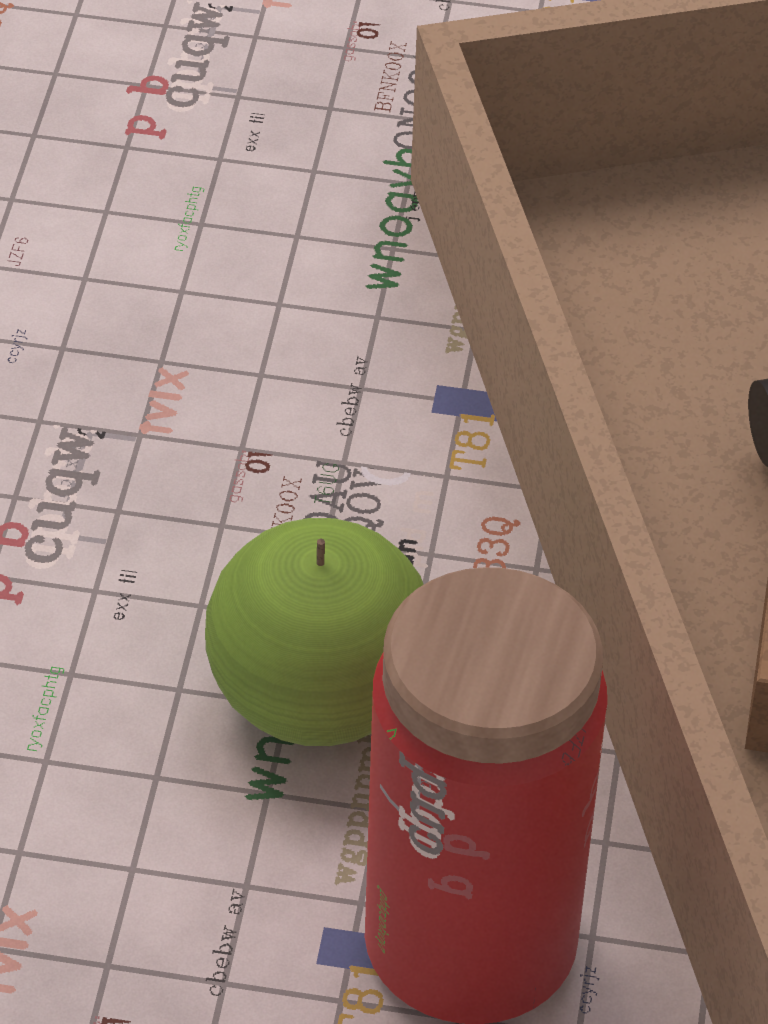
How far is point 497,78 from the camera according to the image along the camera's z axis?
1.167m

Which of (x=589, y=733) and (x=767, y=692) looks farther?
(x=767, y=692)

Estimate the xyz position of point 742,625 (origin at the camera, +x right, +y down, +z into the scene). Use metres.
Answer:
(0.119, 0.038, 1.068)

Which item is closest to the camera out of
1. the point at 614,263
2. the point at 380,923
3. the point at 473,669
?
the point at 473,669

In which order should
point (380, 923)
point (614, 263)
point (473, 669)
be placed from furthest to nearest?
point (614, 263)
point (380, 923)
point (473, 669)

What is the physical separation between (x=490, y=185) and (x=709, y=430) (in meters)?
0.117

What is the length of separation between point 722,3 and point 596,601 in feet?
0.858

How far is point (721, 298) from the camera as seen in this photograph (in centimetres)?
116.9

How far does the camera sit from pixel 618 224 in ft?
3.917

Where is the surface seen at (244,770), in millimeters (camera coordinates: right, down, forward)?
(-45, 83, 1027)

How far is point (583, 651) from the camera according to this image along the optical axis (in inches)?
34.49

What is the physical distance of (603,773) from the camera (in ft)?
3.378

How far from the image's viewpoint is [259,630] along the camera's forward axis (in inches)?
39.02

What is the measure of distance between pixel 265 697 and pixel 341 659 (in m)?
0.028

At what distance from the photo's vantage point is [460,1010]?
95.4 centimetres

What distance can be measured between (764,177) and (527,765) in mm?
407

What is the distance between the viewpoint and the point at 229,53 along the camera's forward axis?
4.124 ft

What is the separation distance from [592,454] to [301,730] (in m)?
0.127

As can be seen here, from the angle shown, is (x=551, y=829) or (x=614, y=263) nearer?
(x=551, y=829)

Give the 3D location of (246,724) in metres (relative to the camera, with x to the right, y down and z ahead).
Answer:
(-0.045, 0.069, 1.039)

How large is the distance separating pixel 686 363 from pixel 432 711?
0.319 m

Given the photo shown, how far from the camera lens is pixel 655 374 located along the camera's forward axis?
1.143 meters
